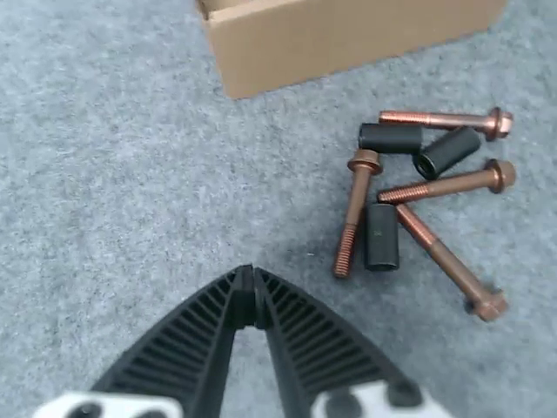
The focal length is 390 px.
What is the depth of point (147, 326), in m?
0.215
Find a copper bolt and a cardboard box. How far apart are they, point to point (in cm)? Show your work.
Copper bolt: at (364, 165), depth ≈ 22.6 cm
Cardboard box: at (271, 43), depth ≈ 22.3 cm
Difference in the image plane ≈ 8.6 cm
Depth difference = 22.6 - 22.3 = 0.3 cm
Distance = sqrt(difference in the image plane^2 + depth difference^2) = sqrt(8.6^2 + 0.3^2) = 8.6 cm
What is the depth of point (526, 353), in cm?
20.1
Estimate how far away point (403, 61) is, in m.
0.265
